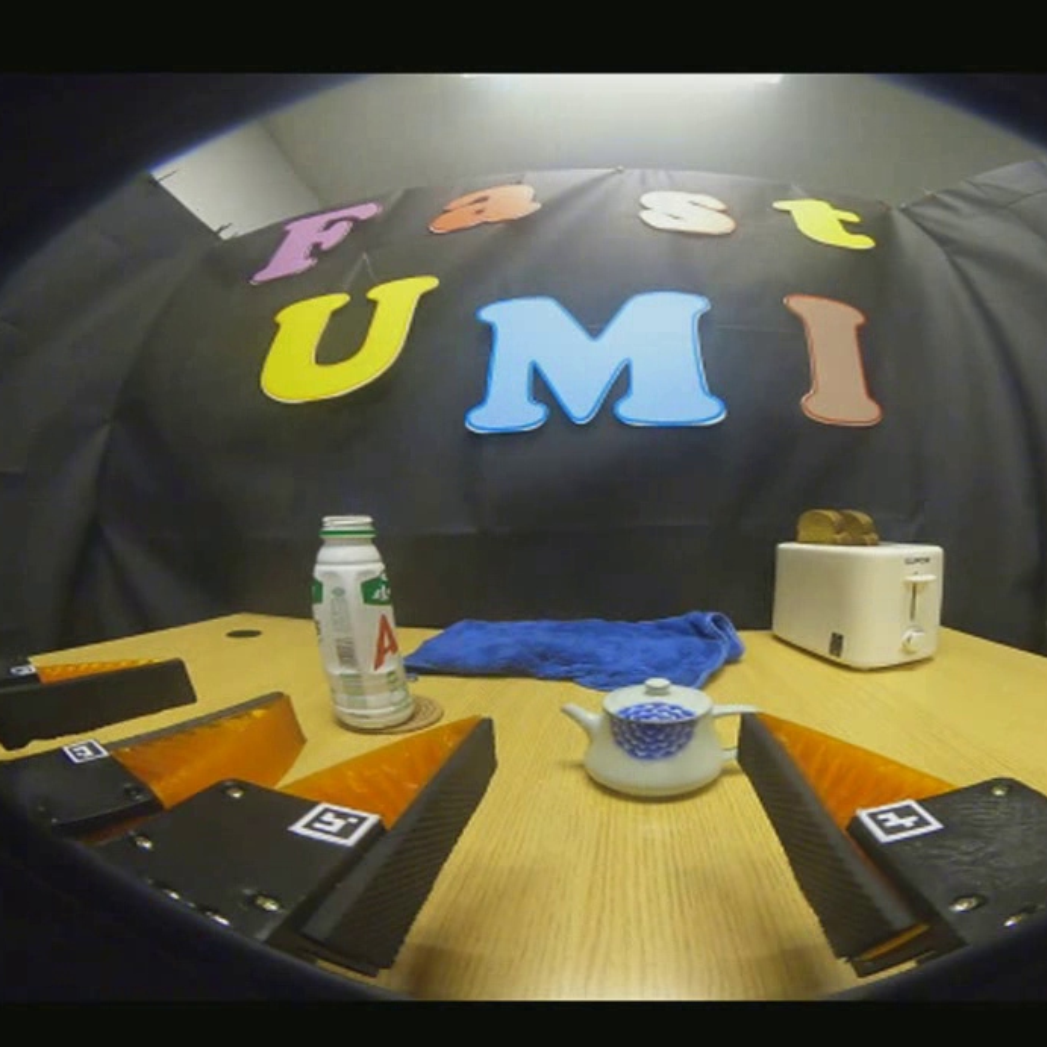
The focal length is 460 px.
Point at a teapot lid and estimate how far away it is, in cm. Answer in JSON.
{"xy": [655, 691], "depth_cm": 24.9}
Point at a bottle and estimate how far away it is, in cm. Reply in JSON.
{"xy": [373, 702], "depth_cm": 29.1}
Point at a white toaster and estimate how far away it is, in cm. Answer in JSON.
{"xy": [858, 593], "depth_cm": 39.7}
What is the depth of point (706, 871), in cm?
15.7
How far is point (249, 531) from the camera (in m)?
0.616
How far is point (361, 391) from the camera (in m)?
0.568
